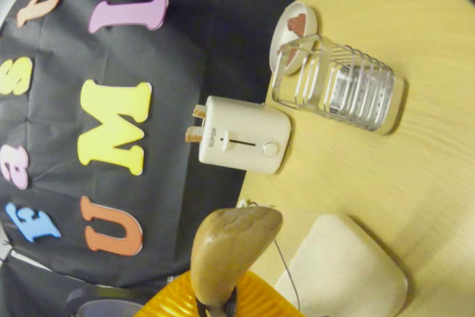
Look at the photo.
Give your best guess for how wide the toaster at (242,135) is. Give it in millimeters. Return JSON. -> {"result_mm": 162}
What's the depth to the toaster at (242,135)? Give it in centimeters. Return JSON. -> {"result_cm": 38}
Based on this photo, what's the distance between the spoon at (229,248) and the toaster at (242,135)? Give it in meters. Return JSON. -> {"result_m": 0.32}
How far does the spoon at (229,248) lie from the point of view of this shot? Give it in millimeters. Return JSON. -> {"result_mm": 88}
